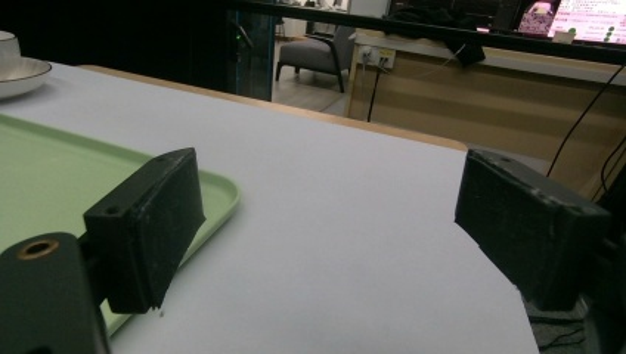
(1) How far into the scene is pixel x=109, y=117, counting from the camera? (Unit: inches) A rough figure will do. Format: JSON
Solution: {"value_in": 16}
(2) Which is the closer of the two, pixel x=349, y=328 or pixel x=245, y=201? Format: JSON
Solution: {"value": "pixel x=349, y=328"}
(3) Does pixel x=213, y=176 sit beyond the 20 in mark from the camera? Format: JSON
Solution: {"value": false}
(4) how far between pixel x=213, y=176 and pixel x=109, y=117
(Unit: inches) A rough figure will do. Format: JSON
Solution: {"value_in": 9}
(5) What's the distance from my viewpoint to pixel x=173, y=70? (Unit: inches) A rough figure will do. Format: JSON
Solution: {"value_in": 55}
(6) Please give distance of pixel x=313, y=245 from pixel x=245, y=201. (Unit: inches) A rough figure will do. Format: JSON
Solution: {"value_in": 3}
